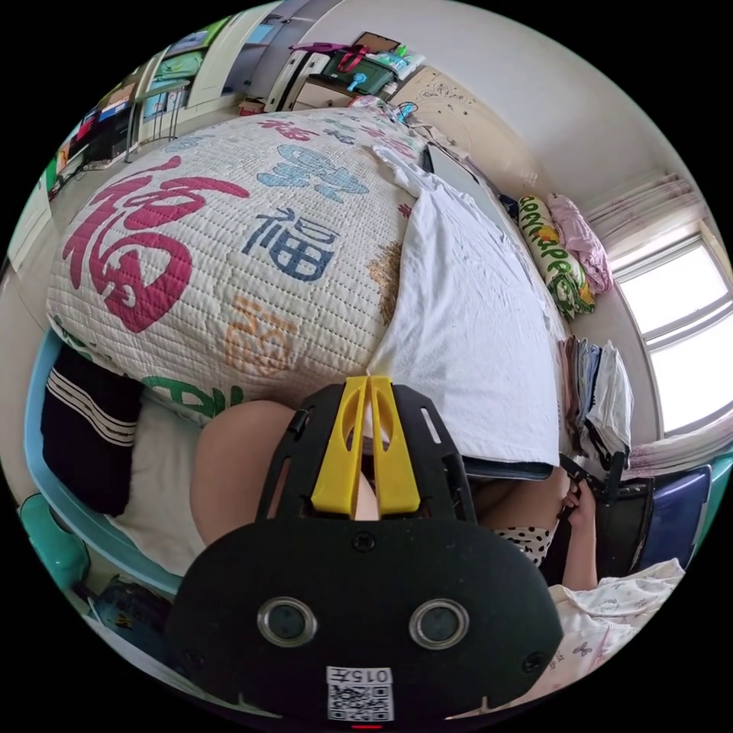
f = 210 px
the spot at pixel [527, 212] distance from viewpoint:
158.0cm
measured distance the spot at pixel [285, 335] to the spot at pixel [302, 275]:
7.6cm
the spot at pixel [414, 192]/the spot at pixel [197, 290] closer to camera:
the spot at pixel [197, 290]
